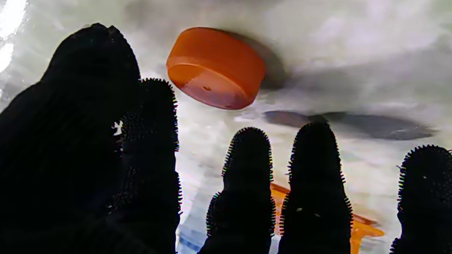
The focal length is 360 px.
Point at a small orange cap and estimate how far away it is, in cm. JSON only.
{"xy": [215, 67], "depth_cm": 11.8}
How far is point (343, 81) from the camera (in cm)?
12.2
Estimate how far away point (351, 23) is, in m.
0.098
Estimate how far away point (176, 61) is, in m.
0.124
